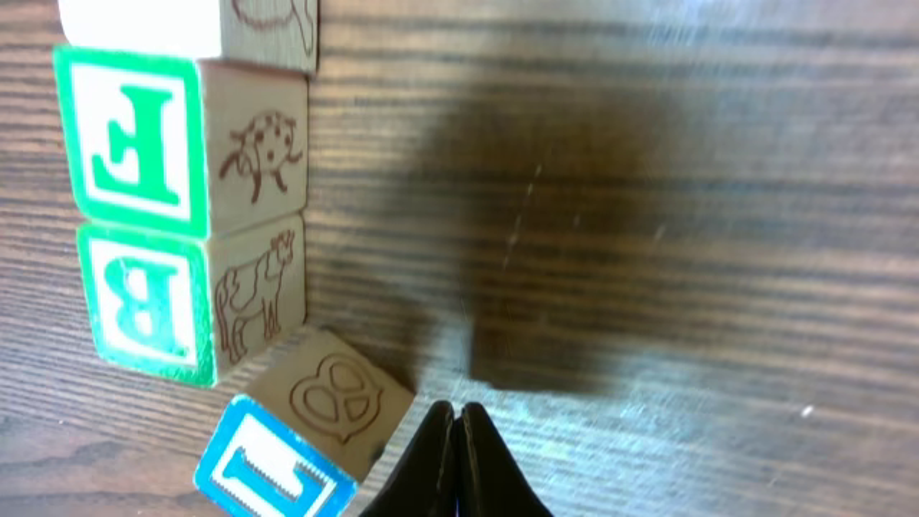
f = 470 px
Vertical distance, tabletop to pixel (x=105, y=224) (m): 0.03
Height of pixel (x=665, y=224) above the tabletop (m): 0.00
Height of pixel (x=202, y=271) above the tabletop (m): 0.03
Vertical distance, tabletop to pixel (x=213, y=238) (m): 0.03
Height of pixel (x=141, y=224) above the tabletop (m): 0.03
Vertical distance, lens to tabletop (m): 0.09
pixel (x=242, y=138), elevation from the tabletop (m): 0.02
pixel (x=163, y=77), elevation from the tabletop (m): 0.03
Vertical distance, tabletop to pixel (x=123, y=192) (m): 0.03
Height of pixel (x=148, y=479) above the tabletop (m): 0.00
